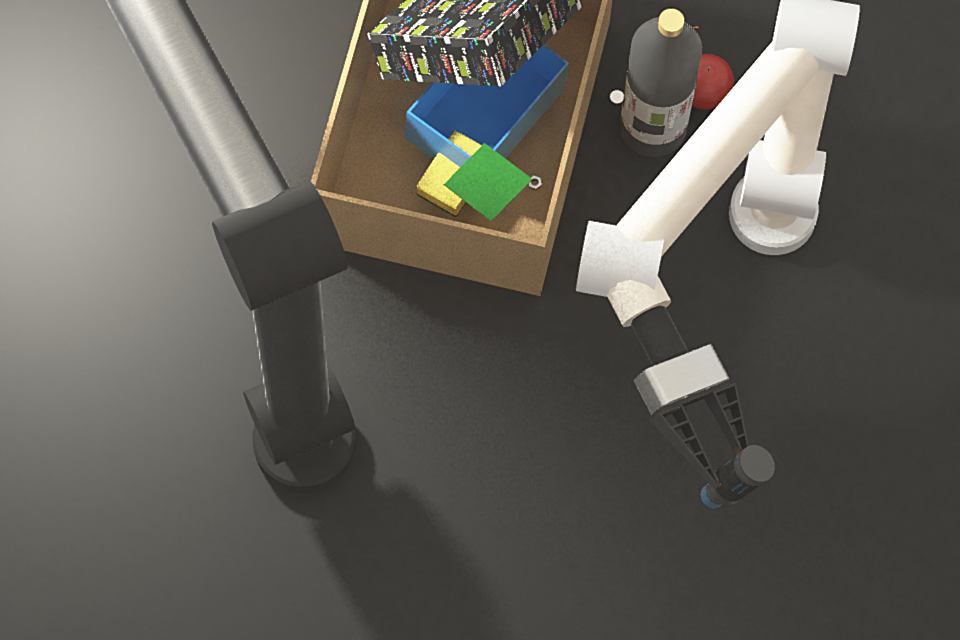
1. Please give distance of the bottle at pixel <660, 84> from the tile at pixel <487, 182>.
Approximately 25 centimeters
2. Let me know the depth of the bottle at pixel <660, 84>.
Approximately 337 centimeters
3. Camera distance of the tile at pixel <487, 182>?
Approximately 344 centimeters
